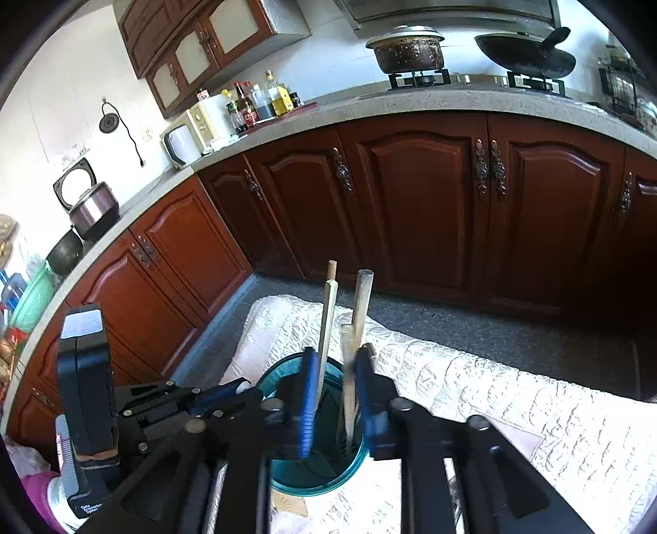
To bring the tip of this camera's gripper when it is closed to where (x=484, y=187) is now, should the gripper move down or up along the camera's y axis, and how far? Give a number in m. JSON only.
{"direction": "up", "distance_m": 0.304}

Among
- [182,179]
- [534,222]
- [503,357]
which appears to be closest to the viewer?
[534,222]

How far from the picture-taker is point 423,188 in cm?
62.4

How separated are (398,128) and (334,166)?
24.1 centimetres

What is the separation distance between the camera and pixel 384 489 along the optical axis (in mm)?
220

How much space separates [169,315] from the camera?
104.8cm

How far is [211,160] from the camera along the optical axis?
2.918 ft

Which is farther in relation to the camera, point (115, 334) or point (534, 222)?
point (115, 334)

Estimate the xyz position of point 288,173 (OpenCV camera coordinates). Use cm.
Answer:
(-14.7, -41.2, 80.2)

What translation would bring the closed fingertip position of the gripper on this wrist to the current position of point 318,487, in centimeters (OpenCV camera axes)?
(-1.1, 11.8, 2.8)

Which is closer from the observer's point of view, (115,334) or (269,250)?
(115,334)

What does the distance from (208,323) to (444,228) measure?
1215 mm

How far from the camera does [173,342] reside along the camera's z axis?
108.2cm

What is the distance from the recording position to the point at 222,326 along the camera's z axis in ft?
4.310

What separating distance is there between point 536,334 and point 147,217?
5.435ft

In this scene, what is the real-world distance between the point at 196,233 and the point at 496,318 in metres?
1.383

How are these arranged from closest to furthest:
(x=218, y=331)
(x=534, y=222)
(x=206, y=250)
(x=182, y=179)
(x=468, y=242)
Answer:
(x=534, y=222) → (x=468, y=242) → (x=182, y=179) → (x=206, y=250) → (x=218, y=331)

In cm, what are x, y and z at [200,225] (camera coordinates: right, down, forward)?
(-64.3, -33.0, 110.2)

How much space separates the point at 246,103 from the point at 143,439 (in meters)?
1.312

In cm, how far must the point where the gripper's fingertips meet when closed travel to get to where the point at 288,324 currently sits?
25.8

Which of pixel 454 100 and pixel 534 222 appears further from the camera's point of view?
pixel 534 222

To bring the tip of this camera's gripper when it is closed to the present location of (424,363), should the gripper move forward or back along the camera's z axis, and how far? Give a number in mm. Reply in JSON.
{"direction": "forward", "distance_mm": 137}

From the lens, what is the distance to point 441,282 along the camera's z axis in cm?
84.8

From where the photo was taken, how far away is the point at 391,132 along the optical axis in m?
0.538

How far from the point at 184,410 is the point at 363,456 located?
145 millimetres

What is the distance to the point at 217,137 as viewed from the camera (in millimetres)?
1028

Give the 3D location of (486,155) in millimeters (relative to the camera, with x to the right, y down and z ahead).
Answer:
(372, -328, 457)
